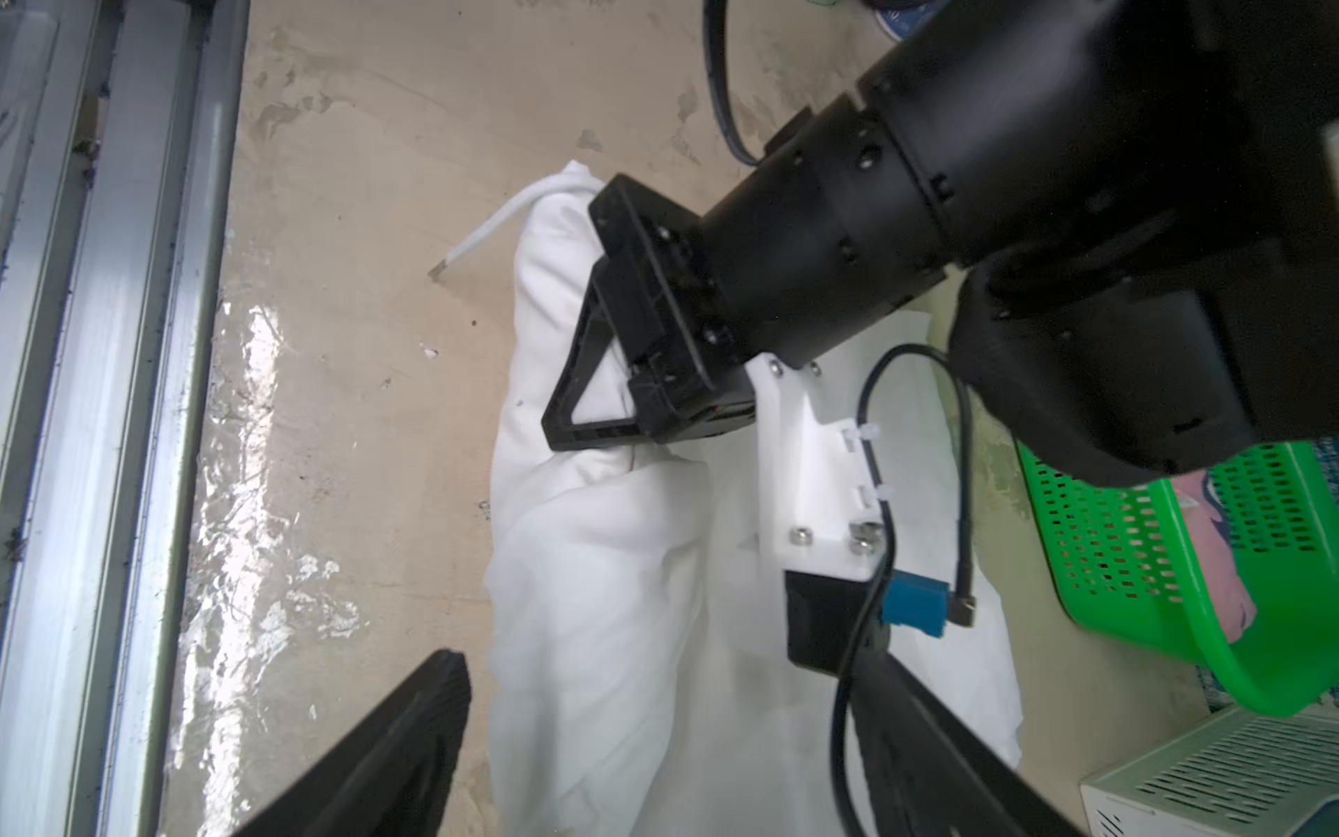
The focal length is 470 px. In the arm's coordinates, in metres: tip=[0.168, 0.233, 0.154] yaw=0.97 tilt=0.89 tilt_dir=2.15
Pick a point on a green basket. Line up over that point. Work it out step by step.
Green basket: at (1132, 588)
Spot straight below the gripper: (532, 629)
Offset right in the picture: about 0.381 m
Offset up in the picture: about 0.020 m
Picture right, in the arm's axes = (cos(yaw), sin(yaw)) = (cos(0.97), sin(0.97)) = (0.565, 0.825)
Picture up, in the arm's axes = (-sin(yaw), cos(yaw)) = (-0.825, 0.565)
Move = offset right * picture right + offset up * picture up = 0.381 * (0.565, 0.825) + 0.020 * (-0.825, 0.565) = (0.199, 0.326) m
Goal = tip + move = (0.168, 0.233) + (0.199, 0.326) = (0.367, 0.559) m
Length of the move = sqrt(0.199^2 + 0.326^2) = 0.382 m
Already lined up (within 0.02 m)? 0.382 >= 0.02, so no
